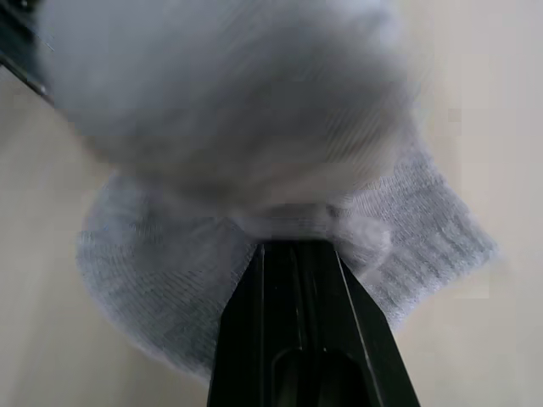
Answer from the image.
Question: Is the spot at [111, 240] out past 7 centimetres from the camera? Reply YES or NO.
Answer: YES

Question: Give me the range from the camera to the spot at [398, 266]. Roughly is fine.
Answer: It's roughly 9 centimetres from the lens.

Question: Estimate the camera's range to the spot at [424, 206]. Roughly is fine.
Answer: That's 9 centimetres.

